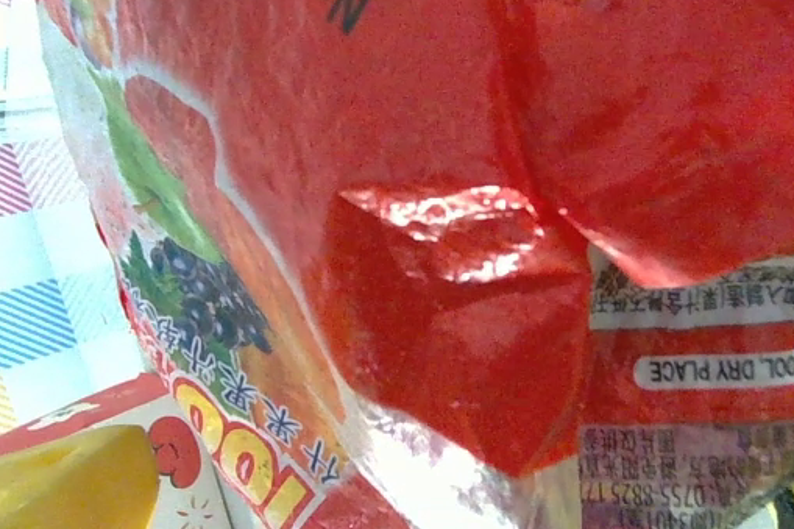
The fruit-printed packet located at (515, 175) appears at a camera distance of 46 mm.
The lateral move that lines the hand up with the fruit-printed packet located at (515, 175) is 4 mm right.
